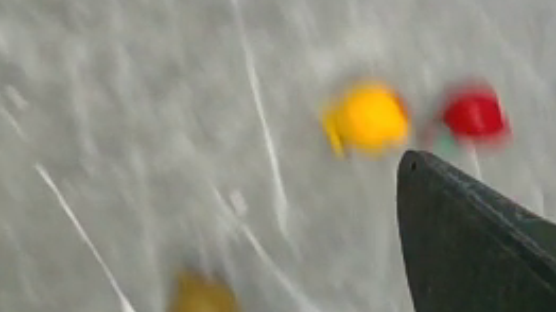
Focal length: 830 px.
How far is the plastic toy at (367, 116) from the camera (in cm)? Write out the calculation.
Physical span ~ 3.8 cm
Endpoints: (367, 83), (367, 151)
Apparent span = 151 - 83 = 68 px
Depth = focal length * physical span / apparent span = 830 * 3.8 / 68 = 46.4 cm
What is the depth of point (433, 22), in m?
0.53
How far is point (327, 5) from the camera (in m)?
0.52
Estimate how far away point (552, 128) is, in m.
0.53
